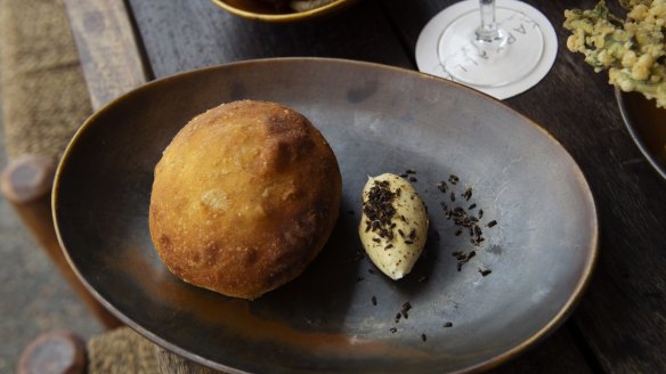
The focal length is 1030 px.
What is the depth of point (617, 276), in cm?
49.1
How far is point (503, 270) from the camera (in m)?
0.49
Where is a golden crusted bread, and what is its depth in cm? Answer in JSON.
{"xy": [245, 198], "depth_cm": 47.9}
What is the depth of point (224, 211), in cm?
47.8
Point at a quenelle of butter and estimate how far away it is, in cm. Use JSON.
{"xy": [392, 225], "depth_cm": 49.4}
